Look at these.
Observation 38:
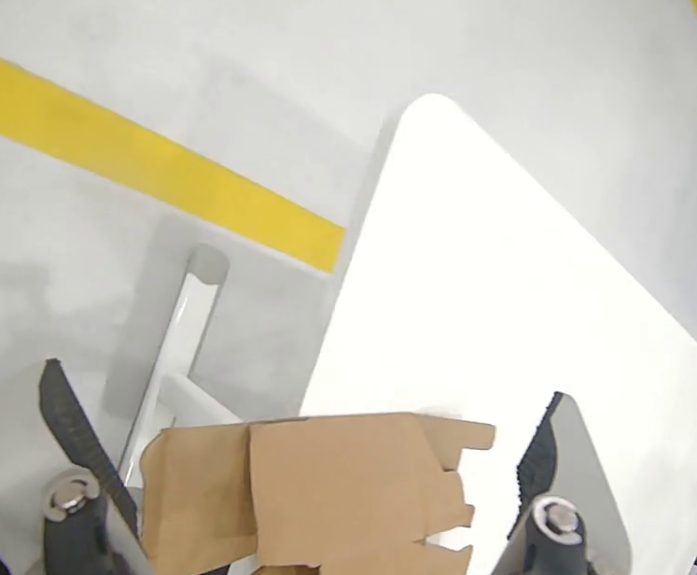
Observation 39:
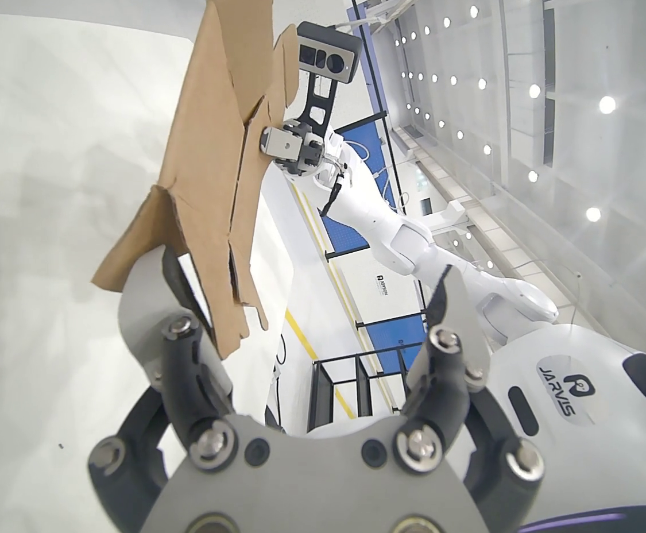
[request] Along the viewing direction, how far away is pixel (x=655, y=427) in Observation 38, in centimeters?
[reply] 53.1
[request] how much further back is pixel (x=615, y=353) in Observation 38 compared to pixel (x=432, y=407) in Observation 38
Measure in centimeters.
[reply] 15.0
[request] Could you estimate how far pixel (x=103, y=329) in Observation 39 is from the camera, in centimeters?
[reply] 24.4
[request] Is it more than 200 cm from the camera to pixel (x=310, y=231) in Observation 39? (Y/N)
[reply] Y.
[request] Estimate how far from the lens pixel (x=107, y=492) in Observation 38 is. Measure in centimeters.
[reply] 8.5
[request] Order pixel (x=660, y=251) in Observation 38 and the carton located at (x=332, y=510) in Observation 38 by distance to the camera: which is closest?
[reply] carton located at (x=332, y=510) in Observation 38
